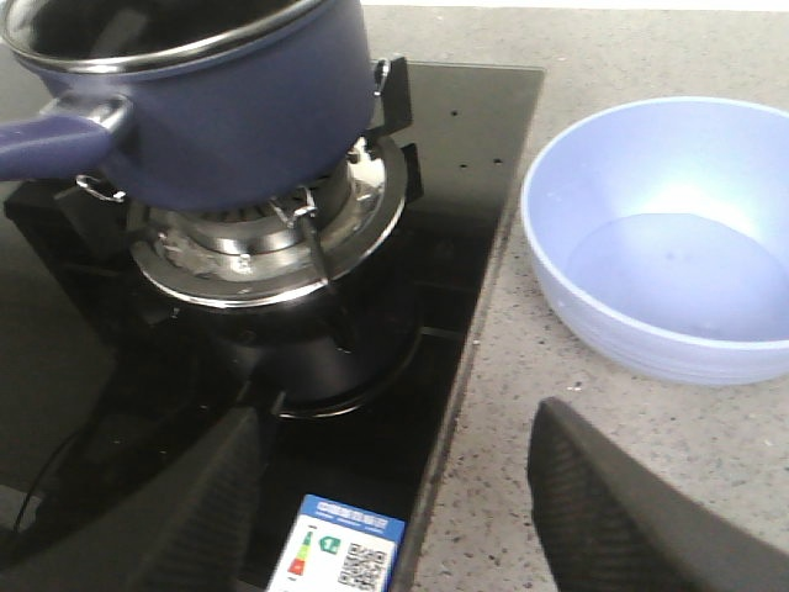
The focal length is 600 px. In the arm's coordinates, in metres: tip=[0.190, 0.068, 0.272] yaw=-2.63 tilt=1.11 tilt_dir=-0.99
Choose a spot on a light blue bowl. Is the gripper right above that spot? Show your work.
Light blue bowl: at (656, 202)
Going straight down, the gripper lands: below the picture
Offset right in the picture ≈ 0.125 m
Offset up in the picture ≈ 0.196 m
Picture right, in the arm's axes = (cos(yaw), sin(yaw)) = (cos(-2.63), sin(-2.63)) = (-0.872, -0.490)
Picture up, in the arm's axes = (-sin(yaw), cos(yaw)) = (0.490, -0.872)
Move = offset right × picture right + offset up × picture up = 0.125 × (-0.872, -0.490) + 0.196 × (0.490, -0.872) = (-0.013, -0.232) m
Target = tip + move = (0.190, 0.068) + (-0.013, -0.232) = (0.177, -0.164) m
Length of the move = √((-0.013)² + (-0.232)²) = 0.232 m
Lined up (within 0.02 m)? 0.232 ≥ 0.02, so no
